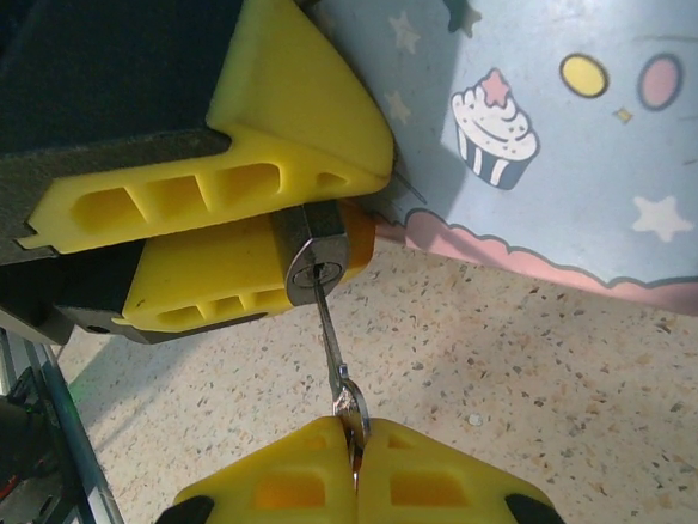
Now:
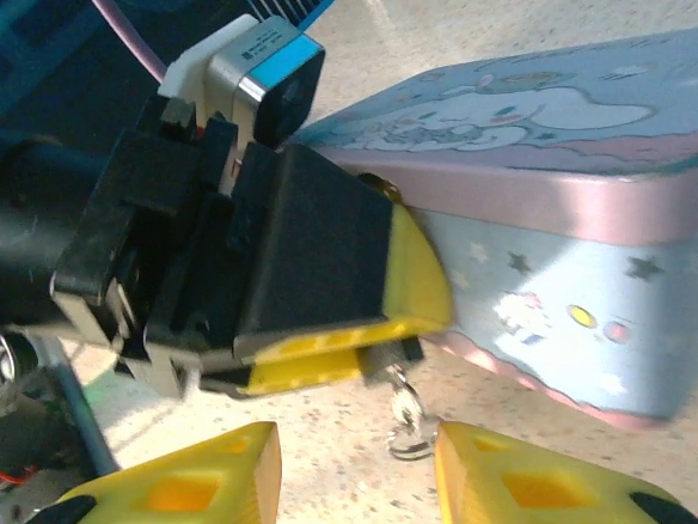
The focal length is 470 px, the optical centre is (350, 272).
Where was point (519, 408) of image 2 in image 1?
[567, 339]
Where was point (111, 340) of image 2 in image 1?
out of view
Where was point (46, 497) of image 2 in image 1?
[28, 509]
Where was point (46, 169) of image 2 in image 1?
moved
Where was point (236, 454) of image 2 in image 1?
on the gripper
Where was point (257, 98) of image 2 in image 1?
out of view
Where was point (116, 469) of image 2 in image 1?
[100, 471]
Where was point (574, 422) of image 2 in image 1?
[650, 348]
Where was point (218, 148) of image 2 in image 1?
out of view
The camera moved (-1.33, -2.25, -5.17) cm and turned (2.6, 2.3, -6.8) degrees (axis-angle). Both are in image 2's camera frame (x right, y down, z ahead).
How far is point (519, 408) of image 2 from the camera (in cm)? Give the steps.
Same point in image 1: (567, 339)
Lens distortion: small
Without the rotation = (567, 339) rotated by (-2.6, -2.3, 6.8) degrees = (536, 384)
Disparity in y = 384 - 408 = -24 px
Pixels from centre = 384 - 272 = 112 px
Depth = (focal length * move down - pixels from centre * move ahead) / disparity = (470 * (-2.25) - 112 * (-5.17)) / (-24) = (-1057.5 - (-579.04)) / (-24) = -478.46 / (-24) = 19.9 cm
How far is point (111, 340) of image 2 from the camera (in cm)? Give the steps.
Same point in image 1: out of view, so can't triangulate
Depth ≈ 11.5 cm
